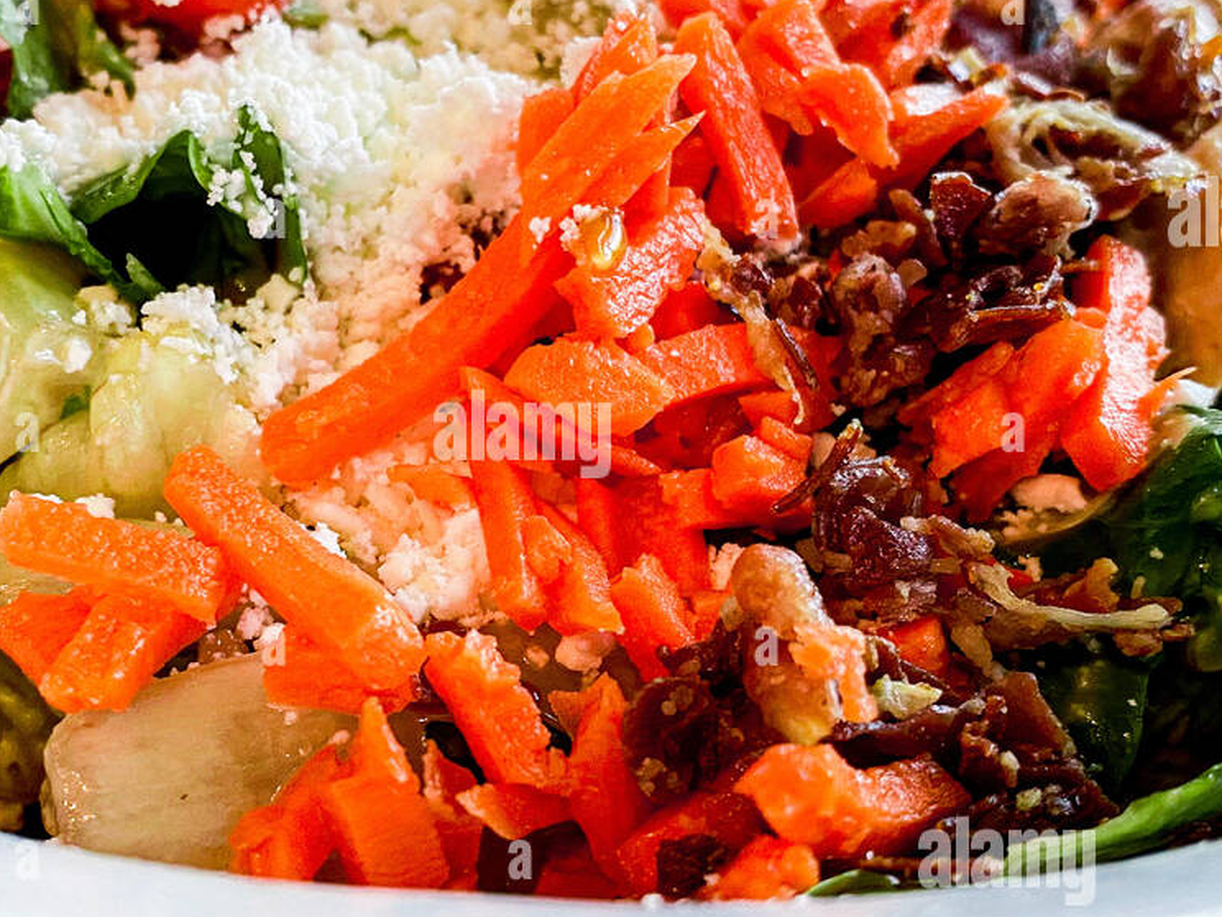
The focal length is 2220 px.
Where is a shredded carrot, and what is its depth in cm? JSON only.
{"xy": [294, 569], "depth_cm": 17.2}
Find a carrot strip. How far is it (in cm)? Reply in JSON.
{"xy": [488, 283], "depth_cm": 18.4}
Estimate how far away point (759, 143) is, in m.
0.193
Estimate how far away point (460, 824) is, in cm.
16.6
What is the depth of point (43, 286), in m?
0.198
